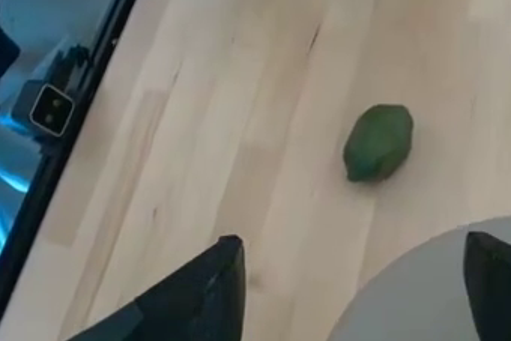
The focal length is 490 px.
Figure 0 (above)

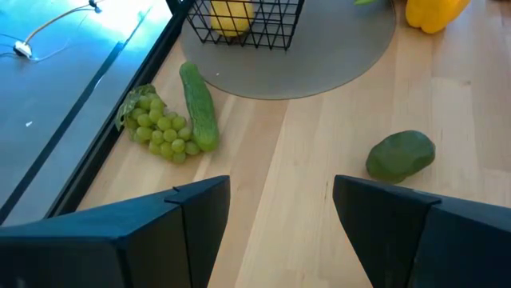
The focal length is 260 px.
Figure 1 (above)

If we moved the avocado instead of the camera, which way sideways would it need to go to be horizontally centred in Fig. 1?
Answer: left
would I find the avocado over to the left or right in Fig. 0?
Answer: right
